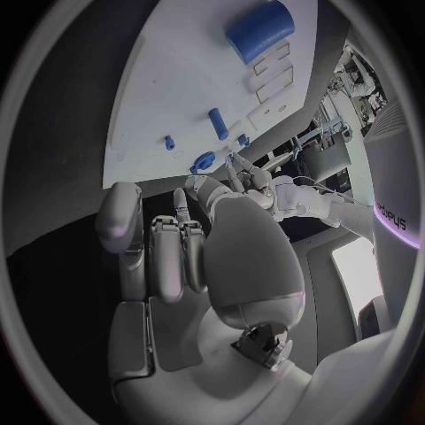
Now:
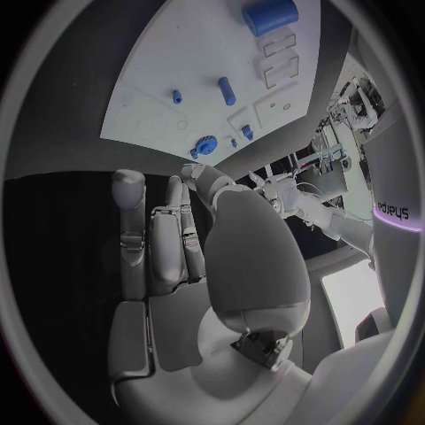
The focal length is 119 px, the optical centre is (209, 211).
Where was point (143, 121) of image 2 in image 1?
[141, 164]
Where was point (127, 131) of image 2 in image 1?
[127, 176]
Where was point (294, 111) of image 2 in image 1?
[290, 108]
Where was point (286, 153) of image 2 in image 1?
[285, 139]
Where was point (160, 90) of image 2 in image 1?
[152, 141]
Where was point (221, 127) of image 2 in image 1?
[217, 142]
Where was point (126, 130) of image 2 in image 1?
[126, 176]
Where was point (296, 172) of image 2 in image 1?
[297, 150]
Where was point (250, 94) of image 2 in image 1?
[242, 109]
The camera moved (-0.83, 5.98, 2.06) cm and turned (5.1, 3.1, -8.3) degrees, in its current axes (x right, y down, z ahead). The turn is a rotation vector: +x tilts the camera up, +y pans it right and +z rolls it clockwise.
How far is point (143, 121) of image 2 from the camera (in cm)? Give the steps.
Same point in image 1: (141, 164)
Lens distortion: too large to triangulate
Depth by eye ≈ 17.3 cm
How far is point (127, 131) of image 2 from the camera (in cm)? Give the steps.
Same point in image 1: (127, 176)
Lens distortion: too large to triangulate
Depth by eye ≈ 17.2 cm
